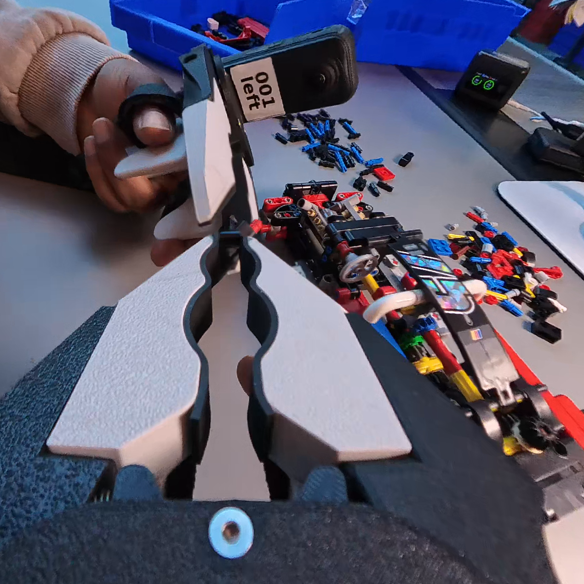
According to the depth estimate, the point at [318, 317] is 96 mm from the camera.
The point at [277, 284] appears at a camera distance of 105 mm.
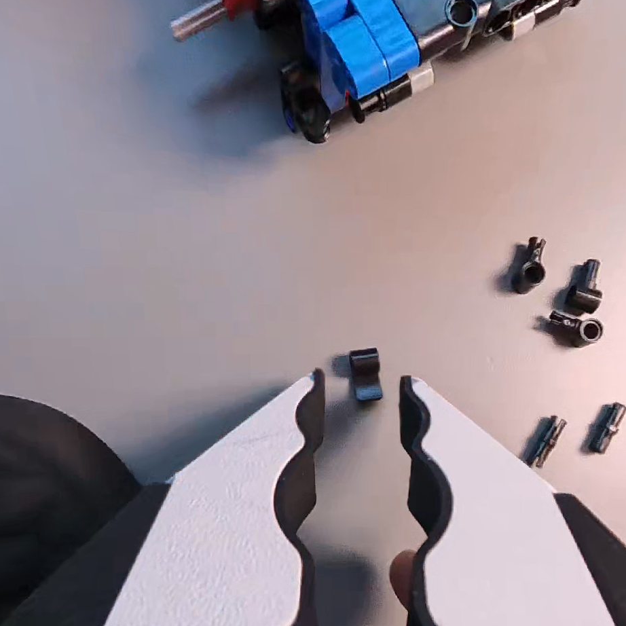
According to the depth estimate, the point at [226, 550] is 78 mm from the camera.
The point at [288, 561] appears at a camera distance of 75 mm.
